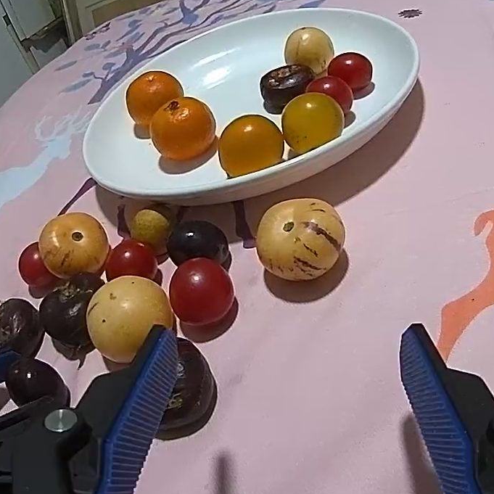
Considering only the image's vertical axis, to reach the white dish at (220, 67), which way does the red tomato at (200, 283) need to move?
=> up
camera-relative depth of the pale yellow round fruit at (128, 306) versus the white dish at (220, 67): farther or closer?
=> closer
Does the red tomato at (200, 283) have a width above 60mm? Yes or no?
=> no
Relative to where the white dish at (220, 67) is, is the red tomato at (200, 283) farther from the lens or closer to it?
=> closer
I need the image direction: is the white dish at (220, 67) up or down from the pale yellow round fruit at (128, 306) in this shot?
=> up
